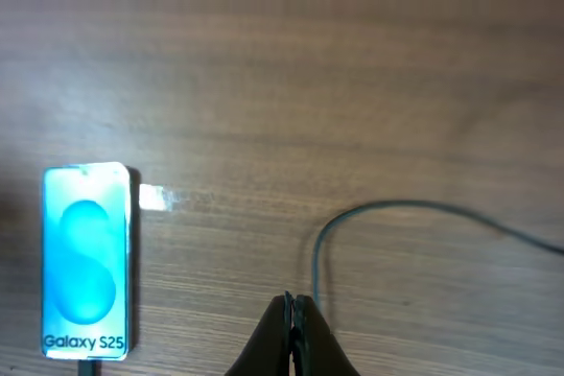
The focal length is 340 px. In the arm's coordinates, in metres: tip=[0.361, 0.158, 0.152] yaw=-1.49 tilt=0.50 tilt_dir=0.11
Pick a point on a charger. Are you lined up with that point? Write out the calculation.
Charger: at (322, 235)
Where the gripper would land: (297, 247)
Offset right in the image ≈ 0.019 m
Offset up in the image ≈ 0.009 m
Image right, in the arm's axes = (cos(yaw), sin(yaw)) = (cos(-1.49), sin(-1.49)) = (0.081, -0.997)
Image up, in the arm's axes = (-sin(yaw), cos(yaw)) = (0.997, 0.081)
Move = offset right · image right + offset up · image up = 0.019 · (0.081, -0.997) + 0.009 · (0.997, 0.081) = (0.011, -0.018) m
Goal = tip + move = (0.361, 0.158) + (0.011, -0.018) = (0.372, 0.140) m
Length of the move = √(0.011² + (-0.018)²) = 0.021 m
Lined up (within 0.02 m)? 0.021 ≥ 0.02, so no
